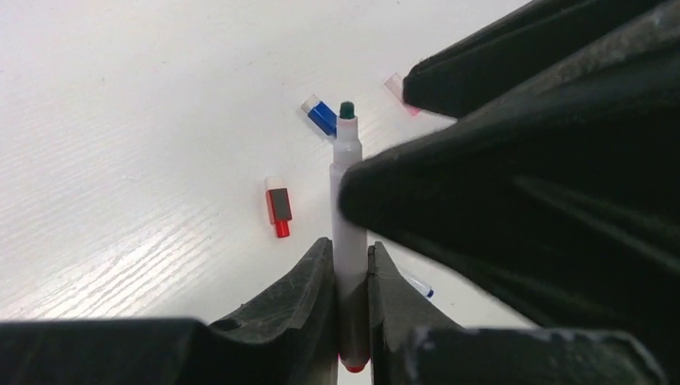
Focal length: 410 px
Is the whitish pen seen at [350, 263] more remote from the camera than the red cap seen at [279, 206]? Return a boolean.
False
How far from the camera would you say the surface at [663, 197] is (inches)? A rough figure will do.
~2 inches
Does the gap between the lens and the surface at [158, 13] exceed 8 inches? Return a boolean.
True
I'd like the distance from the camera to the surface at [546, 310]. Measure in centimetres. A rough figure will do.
~7 centimetres
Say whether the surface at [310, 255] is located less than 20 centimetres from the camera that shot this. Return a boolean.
True
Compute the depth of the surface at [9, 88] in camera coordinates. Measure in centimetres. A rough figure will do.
~26 centimetres
